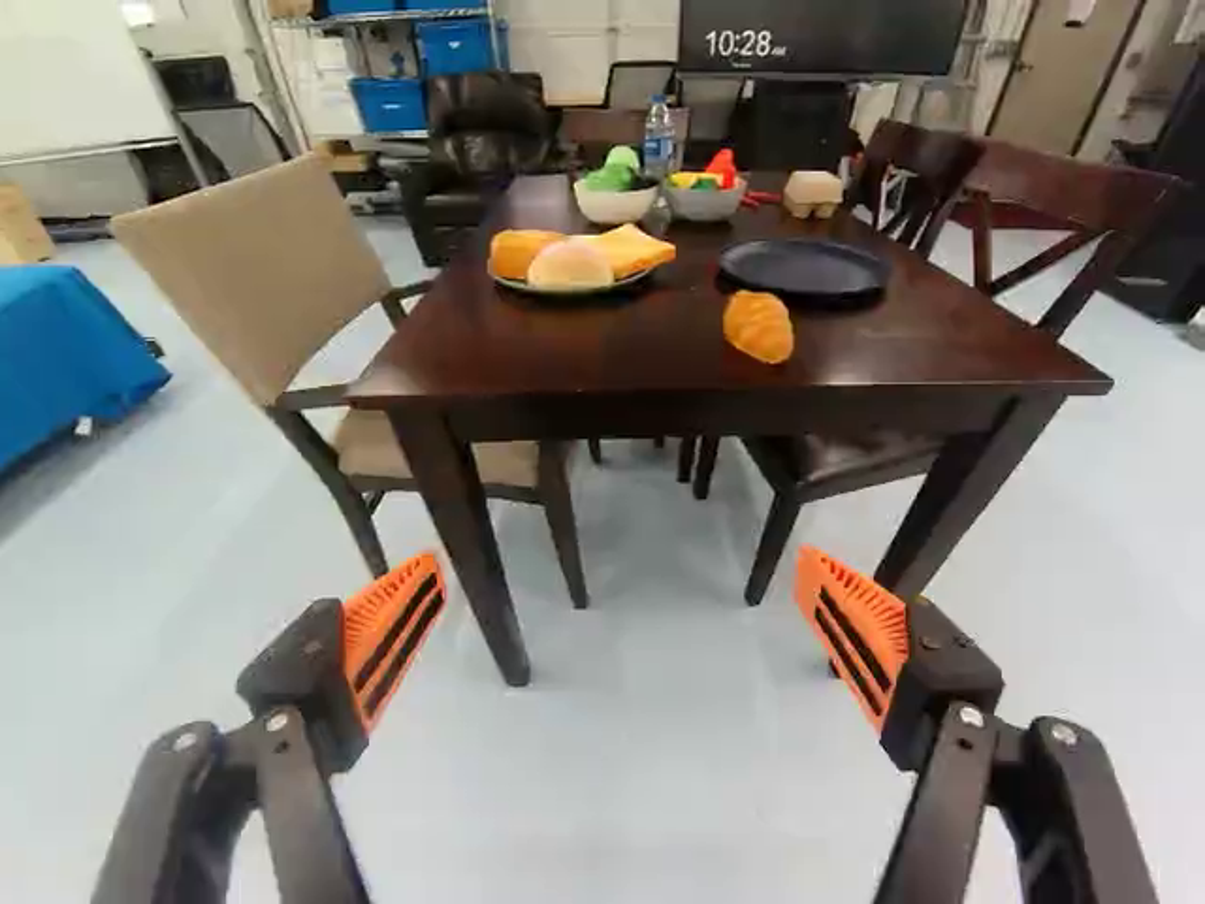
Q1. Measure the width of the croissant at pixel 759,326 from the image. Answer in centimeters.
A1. Something like 7.3 cm.

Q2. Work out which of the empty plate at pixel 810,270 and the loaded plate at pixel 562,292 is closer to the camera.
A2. Should be the loaded plate.

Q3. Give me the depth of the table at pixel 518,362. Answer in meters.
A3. It's 0.471 m away.

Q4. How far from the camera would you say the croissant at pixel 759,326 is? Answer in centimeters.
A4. I'd say 47.0 cm.

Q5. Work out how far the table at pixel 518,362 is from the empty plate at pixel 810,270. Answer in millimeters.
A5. About 503 mm apart.

